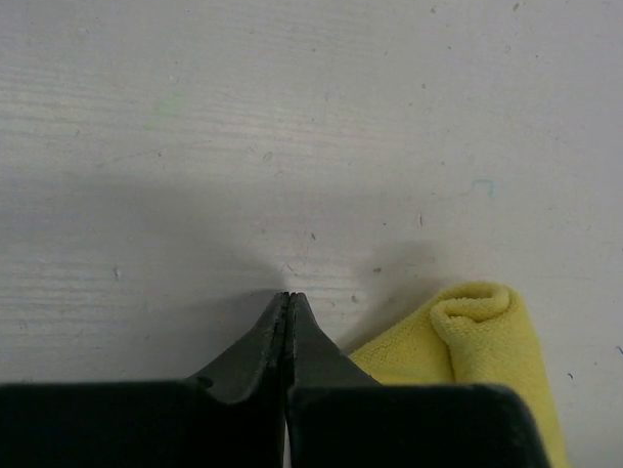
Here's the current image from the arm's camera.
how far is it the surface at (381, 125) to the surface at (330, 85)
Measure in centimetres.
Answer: 2.6 cm
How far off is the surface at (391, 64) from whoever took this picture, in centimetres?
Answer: 16.1 cm
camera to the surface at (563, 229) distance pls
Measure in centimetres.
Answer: 20.3 cm
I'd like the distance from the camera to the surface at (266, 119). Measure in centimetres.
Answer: 14.8 cm
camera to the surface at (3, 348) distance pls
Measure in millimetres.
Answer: 130 mm
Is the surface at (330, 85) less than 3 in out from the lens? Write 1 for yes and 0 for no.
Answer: 0
